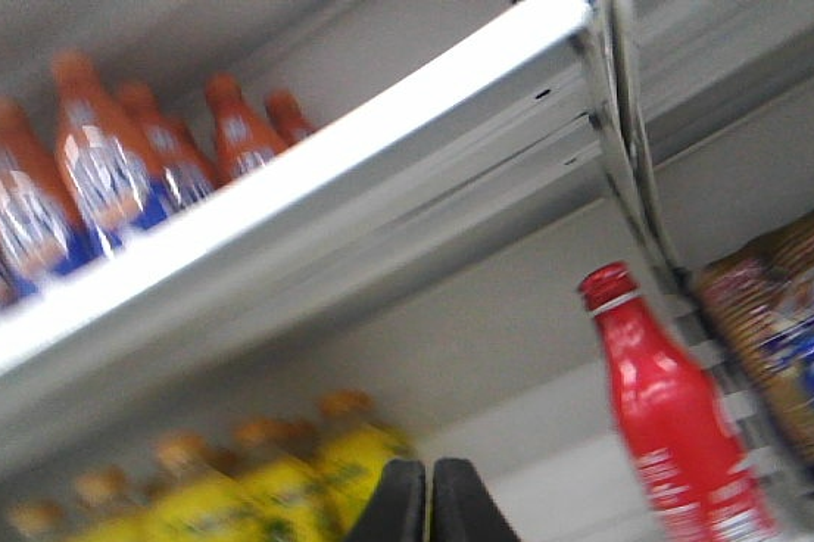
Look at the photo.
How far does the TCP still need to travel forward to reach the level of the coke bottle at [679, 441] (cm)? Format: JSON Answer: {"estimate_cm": 21.4}
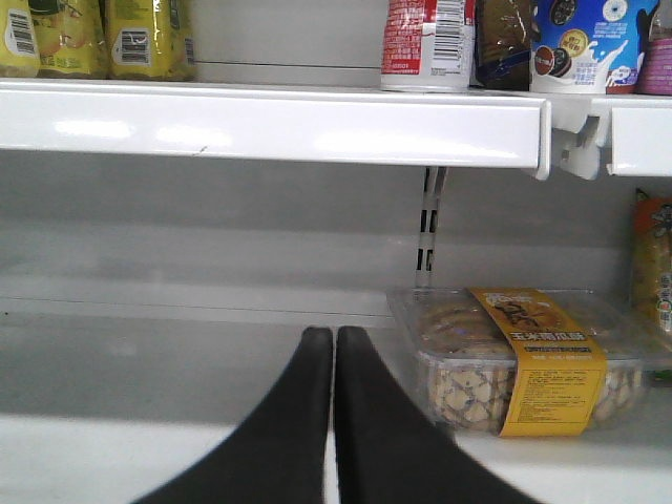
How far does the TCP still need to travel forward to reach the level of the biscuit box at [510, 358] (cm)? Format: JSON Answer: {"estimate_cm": 24.5}
